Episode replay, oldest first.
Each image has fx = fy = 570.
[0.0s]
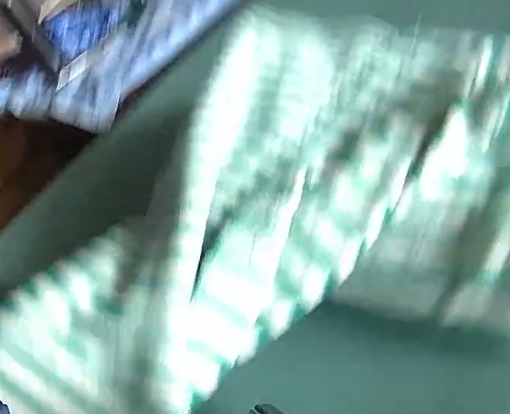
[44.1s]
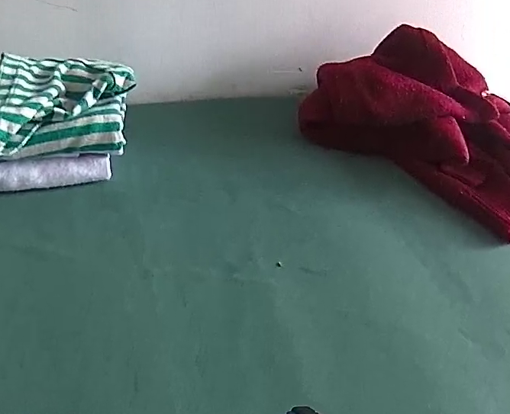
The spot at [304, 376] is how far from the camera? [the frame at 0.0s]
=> 24.5 cm
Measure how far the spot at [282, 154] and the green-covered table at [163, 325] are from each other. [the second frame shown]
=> 26.4 cm
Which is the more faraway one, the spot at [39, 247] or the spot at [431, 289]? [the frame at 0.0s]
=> the spot at [39, 247]
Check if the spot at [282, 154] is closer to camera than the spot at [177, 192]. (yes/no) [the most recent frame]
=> no
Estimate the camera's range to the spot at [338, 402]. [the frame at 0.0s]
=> 22.7 cm
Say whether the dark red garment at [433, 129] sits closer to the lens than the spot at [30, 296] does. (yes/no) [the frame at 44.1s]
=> no
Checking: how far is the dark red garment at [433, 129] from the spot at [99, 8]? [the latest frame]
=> 36.9 cm
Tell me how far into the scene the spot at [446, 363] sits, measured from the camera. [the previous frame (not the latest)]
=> 21.8 cm
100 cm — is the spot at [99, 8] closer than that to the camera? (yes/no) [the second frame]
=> yes
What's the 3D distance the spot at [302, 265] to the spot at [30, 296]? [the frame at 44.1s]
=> 19.9 cm
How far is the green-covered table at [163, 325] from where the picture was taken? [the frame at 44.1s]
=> 35.6 cm
